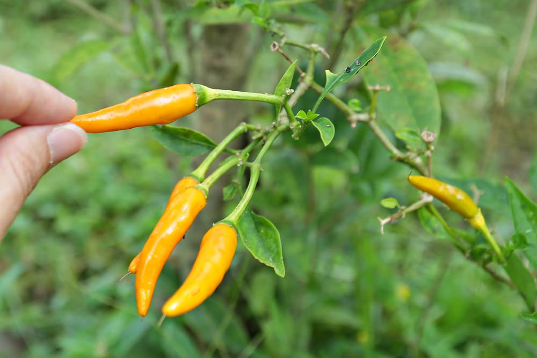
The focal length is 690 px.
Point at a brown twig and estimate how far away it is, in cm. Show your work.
Pixel: (405, 211)
Endpoints: (380, 225), (431, 196)
Size in the image = √((431 - 380)² + (225 - 196)²) = 59 px
Real size ≈ 2.2 cm
Distance = focal length · real size / size in the image = 690 · 2.2 / 59 = 25.7 cm
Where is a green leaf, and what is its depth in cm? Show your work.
Pixel: (403, 85)
Endpoints: (375, 28), (436, 133)
Size in the image = √((436 - 375)² + (133 - 28)²) = 121 px
Real size ≈ 5.0 cm
Distance = focal length · real size / size in the image = 690 · 5.0 / 121 = 28.5 cm
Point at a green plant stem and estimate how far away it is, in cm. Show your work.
Pixel: (253, 179)
Endpoints: (232, 223), (276, 129)
Size in the image = √((276 - 232)² + (223 - 129)²) = 104 px
Real size ≈ 3.4 cm
Distance = focal length · real size / size in the image = 690 · 3.4 / 104 = 22.6 cm
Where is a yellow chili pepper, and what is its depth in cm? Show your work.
Pixel: (166, 241)
Endpoints: (138, 312), (194, 187)
Size in the image = √((194 - 138)² + (312 - 187)²) = 137 px
Real size ≈ 4.3 cm
Distance = focal length · real size / size in the image = 690 · 4.3 / 137 = 21.7 cm
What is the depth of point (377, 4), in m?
0.291
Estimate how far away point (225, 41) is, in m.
0.351
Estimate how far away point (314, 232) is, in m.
0.388
